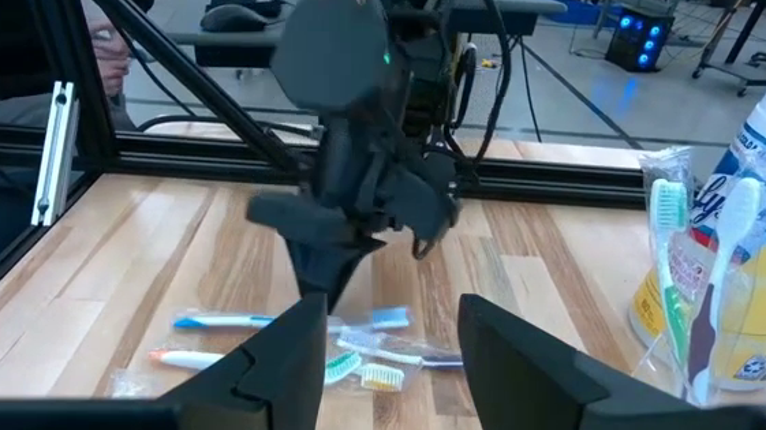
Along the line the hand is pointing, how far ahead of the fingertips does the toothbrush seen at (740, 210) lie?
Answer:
Something like 10.6 centimeters.
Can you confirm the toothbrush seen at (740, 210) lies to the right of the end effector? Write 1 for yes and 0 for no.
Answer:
1
